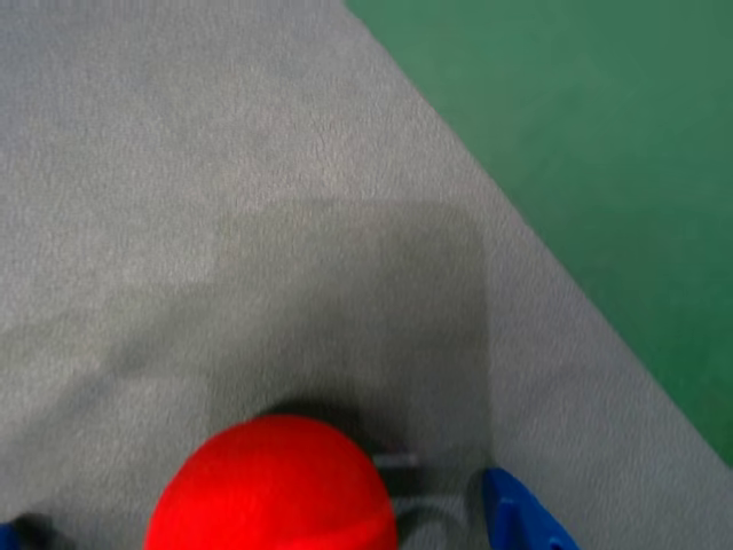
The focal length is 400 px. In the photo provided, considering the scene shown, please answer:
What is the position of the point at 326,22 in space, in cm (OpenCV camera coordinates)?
(-1.0, -7.0, 10.7)

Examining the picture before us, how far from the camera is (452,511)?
10.0cm

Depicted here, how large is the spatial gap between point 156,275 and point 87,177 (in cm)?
2.9

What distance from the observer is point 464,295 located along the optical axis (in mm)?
105

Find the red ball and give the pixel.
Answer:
(273, 486)

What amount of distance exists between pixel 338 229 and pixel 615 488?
0.328ft

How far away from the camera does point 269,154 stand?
0.335 feet

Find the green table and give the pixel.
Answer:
[596,138]

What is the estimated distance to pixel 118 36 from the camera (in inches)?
3.95

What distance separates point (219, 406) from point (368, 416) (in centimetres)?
3.6

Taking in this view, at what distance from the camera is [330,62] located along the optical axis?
10.7cm

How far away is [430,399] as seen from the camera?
4.00 inches

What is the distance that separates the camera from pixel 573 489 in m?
0.103

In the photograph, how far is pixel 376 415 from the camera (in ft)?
0.327

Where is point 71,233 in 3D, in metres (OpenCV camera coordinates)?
(-0.069, -0.011, 0.094)

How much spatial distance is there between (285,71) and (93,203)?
0.191ft
